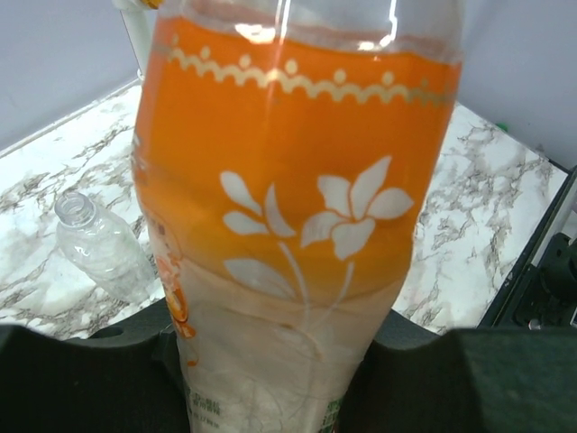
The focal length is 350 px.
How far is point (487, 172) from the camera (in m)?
0.653
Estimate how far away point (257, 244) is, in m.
0.059
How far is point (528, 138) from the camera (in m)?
0.736
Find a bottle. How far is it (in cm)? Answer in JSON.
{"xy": [95, 238], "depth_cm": 33.1}
